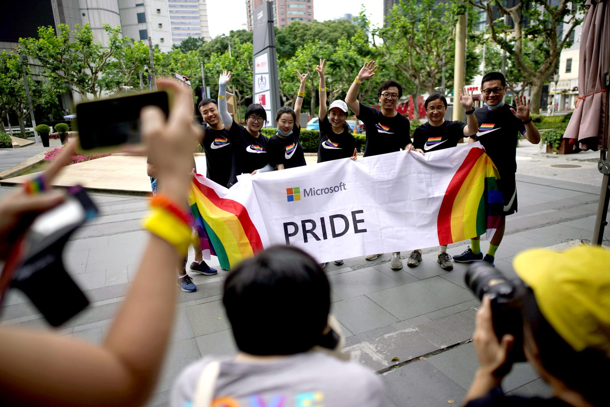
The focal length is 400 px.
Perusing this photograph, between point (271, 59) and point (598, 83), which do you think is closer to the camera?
point (598, 83)

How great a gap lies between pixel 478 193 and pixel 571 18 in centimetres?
1450

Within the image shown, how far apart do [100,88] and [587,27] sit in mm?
25770

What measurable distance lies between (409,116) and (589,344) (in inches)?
1316

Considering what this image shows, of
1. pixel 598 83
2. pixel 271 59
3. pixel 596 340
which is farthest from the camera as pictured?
pixel 271 59

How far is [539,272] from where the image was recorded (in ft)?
3.23

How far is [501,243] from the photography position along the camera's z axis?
16.8 feet

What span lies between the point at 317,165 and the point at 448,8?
16.3m

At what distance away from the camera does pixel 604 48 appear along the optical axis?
3.42m

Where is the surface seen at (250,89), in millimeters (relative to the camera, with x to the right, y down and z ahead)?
(-5163, -10810, 38438)

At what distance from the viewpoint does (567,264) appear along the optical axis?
953 millimetres

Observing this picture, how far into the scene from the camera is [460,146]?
4.33 meters

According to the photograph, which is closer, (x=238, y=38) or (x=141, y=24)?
(x=238, y=38)

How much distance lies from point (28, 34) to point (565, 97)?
203ft

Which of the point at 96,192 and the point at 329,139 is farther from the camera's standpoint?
the point at 96,192

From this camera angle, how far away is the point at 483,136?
420 cm

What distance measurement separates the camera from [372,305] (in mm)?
3633

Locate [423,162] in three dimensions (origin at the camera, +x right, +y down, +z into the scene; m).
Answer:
(1.24, -0.43, 4.22)

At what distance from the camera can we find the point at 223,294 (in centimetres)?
97

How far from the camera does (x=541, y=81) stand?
16719 millimetres

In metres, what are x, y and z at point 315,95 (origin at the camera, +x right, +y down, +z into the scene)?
(0.96, -9.98, 37.38)

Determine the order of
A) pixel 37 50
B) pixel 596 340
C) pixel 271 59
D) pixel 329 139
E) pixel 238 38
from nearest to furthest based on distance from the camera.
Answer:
pixel 596 340
pixel 329 139
pixel 271 59
pixel 37 50
pixel 238 38

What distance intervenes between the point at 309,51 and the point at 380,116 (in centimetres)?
2786
